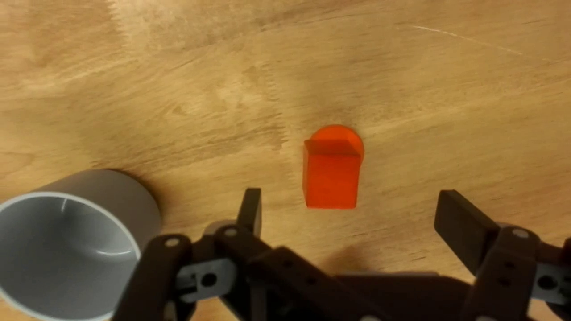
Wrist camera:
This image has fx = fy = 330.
the point at column 454, row 247 depth (from camera) = 5.6in
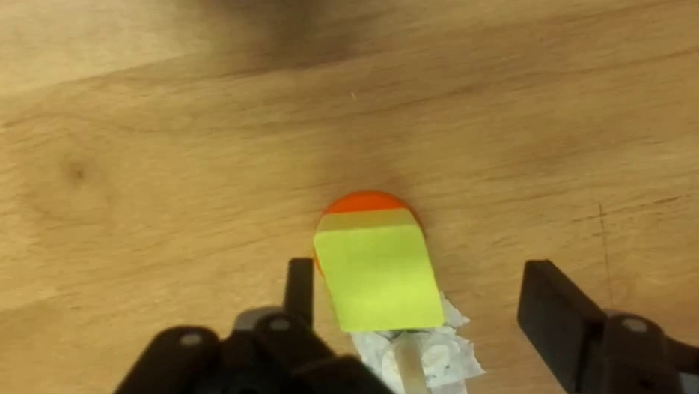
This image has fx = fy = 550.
the yellow block located at column 383, row 275 depth (from camera) = 5.7in
